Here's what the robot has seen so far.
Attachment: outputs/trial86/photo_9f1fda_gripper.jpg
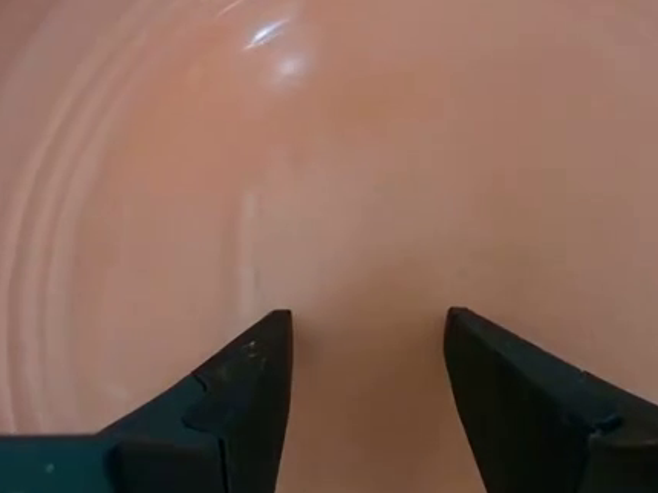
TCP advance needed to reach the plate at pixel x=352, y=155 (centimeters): 1.9
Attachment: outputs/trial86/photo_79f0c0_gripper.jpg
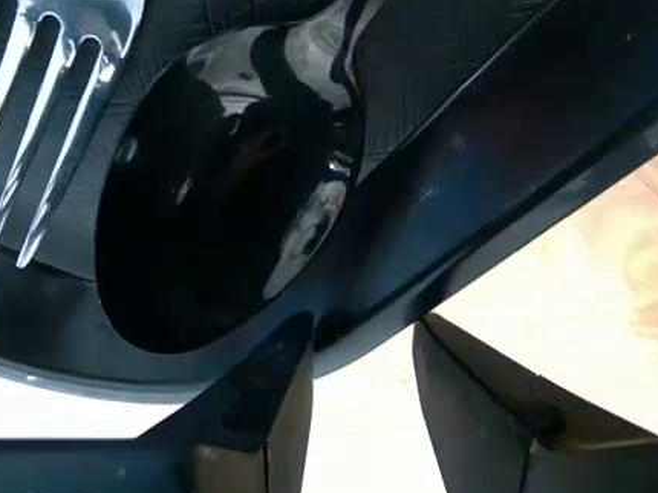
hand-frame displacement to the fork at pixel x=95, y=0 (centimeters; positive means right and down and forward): [-4.9, -6.7, -0.5]
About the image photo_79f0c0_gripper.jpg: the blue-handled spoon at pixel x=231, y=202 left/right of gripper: left
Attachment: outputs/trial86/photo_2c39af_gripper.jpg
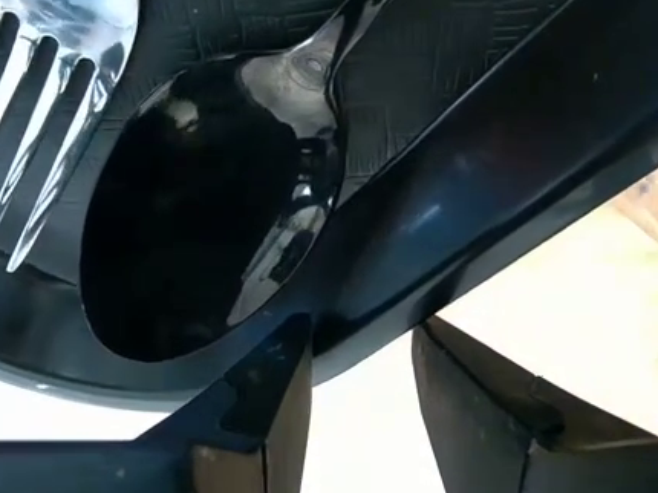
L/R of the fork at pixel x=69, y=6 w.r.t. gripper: left
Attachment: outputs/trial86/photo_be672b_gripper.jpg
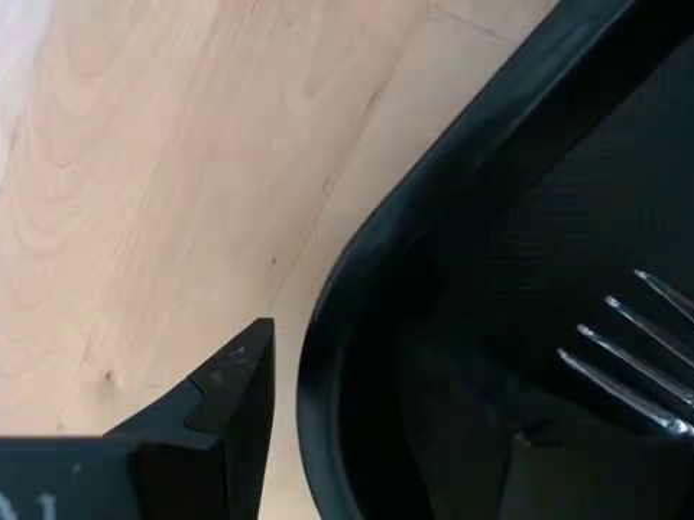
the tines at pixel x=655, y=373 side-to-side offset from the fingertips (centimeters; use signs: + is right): 6.7
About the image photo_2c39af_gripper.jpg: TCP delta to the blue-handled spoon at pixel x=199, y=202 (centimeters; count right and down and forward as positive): [-3.7, -2.9, 0.8]
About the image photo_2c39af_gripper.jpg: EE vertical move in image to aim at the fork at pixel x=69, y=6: up
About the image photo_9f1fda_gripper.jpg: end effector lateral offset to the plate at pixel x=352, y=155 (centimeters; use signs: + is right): -0.4
